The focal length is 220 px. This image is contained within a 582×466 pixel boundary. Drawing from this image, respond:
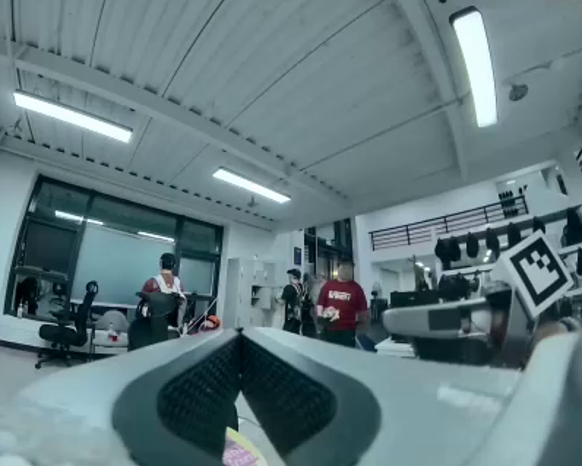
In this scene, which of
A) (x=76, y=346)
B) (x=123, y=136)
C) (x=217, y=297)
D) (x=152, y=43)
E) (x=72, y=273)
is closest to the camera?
(x=152, y=43)

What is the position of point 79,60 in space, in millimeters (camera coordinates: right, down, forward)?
(-1611, -1419, 929)

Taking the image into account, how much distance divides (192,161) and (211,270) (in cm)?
225.6

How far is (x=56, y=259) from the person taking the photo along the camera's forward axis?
2.003 m

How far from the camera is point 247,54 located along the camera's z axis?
1.316 metres

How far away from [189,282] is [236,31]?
147.44 inches

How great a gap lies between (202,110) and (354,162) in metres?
1.960

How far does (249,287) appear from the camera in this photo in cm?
377.3

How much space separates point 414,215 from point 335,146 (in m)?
3.952

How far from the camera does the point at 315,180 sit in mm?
3184

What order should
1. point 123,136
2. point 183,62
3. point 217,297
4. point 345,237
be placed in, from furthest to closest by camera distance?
1. point 345,237
2. point 217,297
3. point 123,136
4. point 183,62

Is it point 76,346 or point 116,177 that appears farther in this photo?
point 116,177

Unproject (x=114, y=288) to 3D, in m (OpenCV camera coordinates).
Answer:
(-2.630, 0.928, 2.640)

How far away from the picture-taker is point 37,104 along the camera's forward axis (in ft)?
2.757

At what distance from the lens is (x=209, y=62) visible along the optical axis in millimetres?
1317

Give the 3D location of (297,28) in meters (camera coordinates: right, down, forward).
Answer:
(0.127, -1.359, 1.162)

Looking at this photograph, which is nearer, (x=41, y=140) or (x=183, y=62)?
(x=183, y=62)

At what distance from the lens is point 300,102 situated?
72.12 inches

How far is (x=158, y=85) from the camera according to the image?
4.641ft

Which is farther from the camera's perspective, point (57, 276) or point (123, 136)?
point (57, 276)

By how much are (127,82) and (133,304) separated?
10.337 feet

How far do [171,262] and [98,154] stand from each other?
188.9cm

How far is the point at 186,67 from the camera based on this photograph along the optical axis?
4.328 ft
